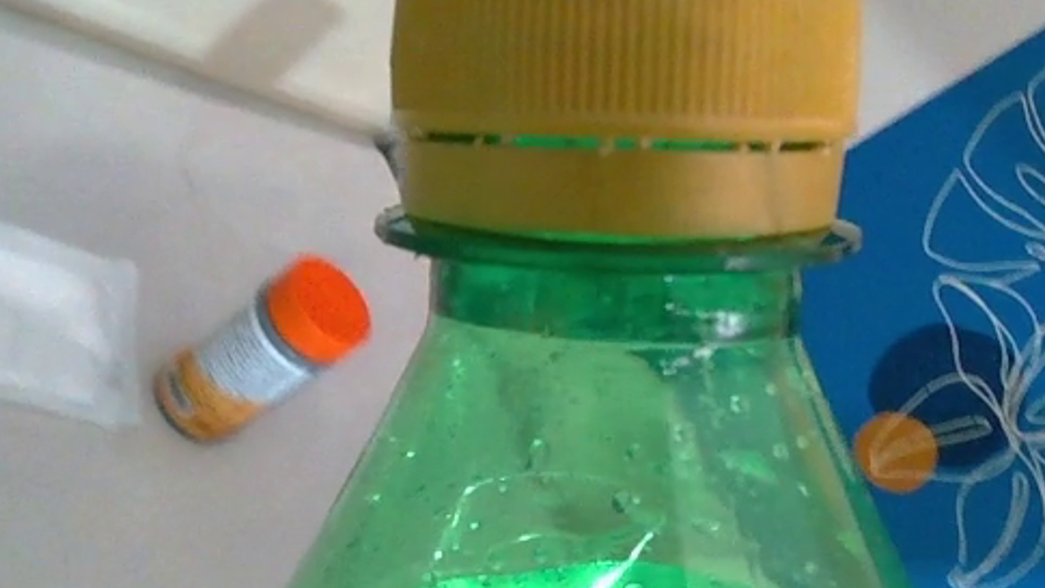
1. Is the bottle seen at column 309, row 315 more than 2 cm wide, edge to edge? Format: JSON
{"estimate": true}
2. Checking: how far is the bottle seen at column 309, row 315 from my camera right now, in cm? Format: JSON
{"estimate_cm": 39.5}
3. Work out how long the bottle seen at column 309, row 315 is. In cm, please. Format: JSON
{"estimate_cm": 11.8}
